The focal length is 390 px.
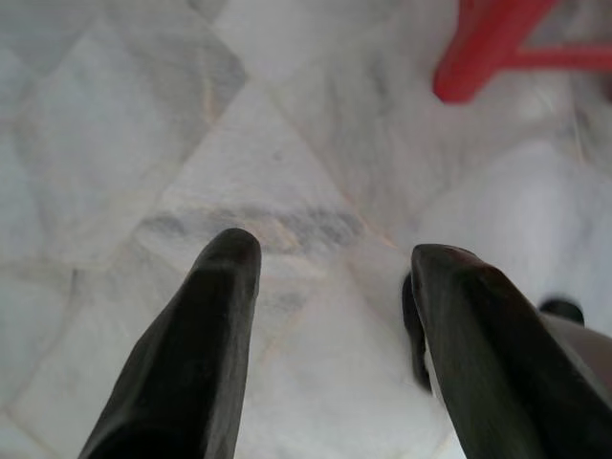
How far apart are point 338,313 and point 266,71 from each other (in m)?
0.444

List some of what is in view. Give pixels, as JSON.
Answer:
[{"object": "stool leg", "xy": [488, 49]}]

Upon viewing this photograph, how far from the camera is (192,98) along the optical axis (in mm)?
715

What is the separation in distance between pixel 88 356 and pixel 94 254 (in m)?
0.183

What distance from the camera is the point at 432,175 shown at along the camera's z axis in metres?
0.651

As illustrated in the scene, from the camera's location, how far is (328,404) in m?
0.639

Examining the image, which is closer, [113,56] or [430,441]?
[430,441]

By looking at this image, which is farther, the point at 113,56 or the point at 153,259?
the point at 113,56

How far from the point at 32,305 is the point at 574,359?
0.881 m

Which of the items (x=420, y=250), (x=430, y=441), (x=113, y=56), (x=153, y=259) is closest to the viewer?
(x=420, y=250)

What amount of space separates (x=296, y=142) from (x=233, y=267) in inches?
24.44

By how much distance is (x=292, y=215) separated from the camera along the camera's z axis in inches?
26.41

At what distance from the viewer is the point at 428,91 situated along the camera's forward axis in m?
0.665

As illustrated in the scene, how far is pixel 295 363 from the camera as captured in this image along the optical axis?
649mm

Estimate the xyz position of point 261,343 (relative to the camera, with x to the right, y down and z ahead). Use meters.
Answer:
(-0.080, 0.197, 0.657)

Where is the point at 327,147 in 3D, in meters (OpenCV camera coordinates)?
(0.032, -0.137, 0.674)

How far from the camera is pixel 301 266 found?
26.07 inches

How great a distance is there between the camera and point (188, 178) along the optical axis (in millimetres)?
699
